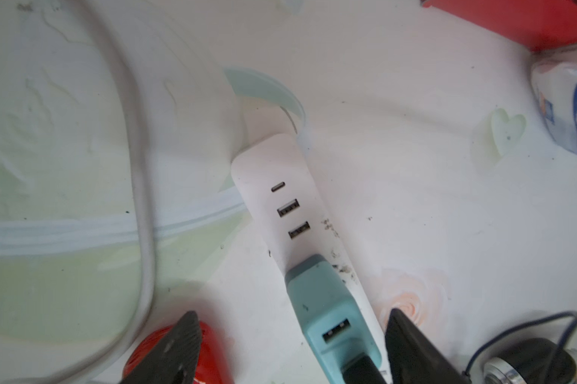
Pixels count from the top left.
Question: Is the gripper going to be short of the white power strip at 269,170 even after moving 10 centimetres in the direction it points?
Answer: no

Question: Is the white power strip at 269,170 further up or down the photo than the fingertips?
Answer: In the photo, the white power strip at 269,170 appears further up.

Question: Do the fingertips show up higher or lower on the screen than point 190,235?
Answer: In the photo, the fingertips appear lower than point 190,235.

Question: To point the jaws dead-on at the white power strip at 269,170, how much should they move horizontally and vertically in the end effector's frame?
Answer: Aligning the claw with the white power strip at 269,170 in the tool frame takes 0.6 inches left and 1.1 inches up.

